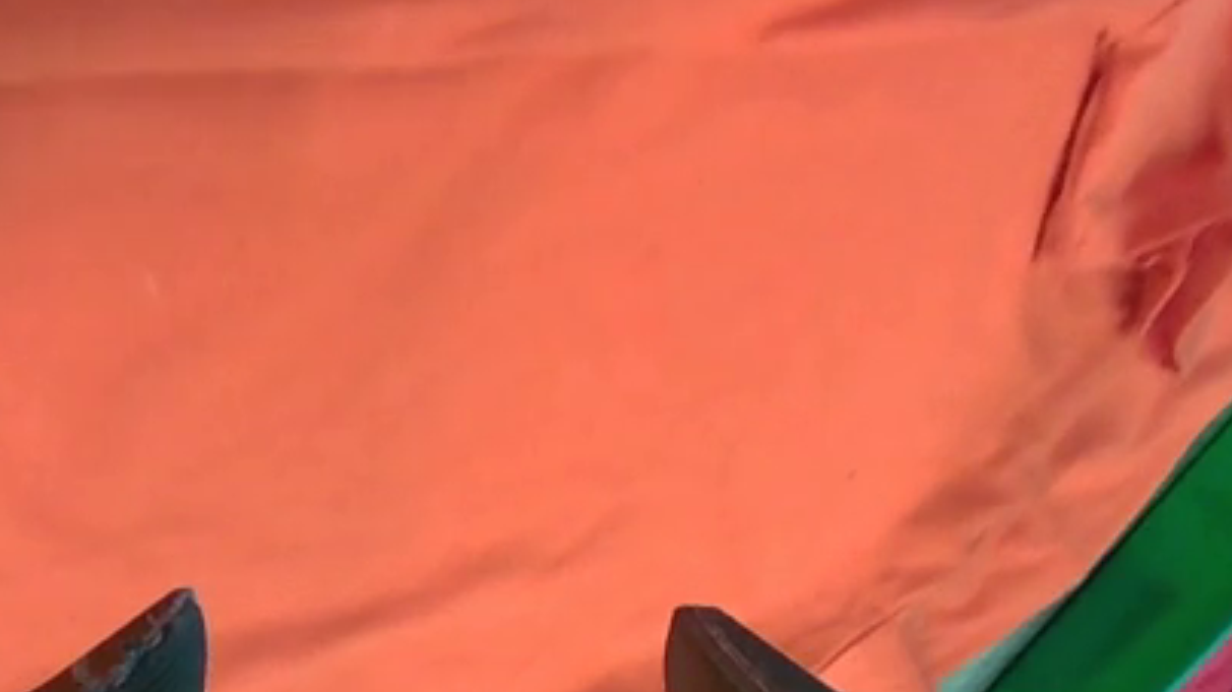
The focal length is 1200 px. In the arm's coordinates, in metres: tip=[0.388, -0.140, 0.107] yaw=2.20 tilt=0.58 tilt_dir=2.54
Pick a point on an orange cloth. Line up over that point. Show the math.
Orange cloth: pixel (455, 199)
Spot straight below the gripper: (172, 285)
Offset right in the picture ≈ 0.058 m
Offset up in the picture ≈ 0.001 m
Picture right, in the arm's axes = (cos(yaw), sin(yaw)) = (cos(2.20), sin(2.20)) = (-0.589, 0.808)
Picture up, in the arm's axes = (-sin(yaw), cos(yaw)) = (-0.808, -0.589)
Move = offset right × picture right + offset up × picture up = 0.058 × (-0.589, 0.808) + 0.001 × (-0.808, -0.589) = (-0.035, 0.046) m
Target = tip + move = (0.388, -0.140) + (-0.035, 0.046) = (0.353, -0.094) m
Length of the move = √((-0.035)² + 0.046²) = 0.058 m
Lined up before moving (within 0.02 m)? 0.058 ≥ 0.02, so no
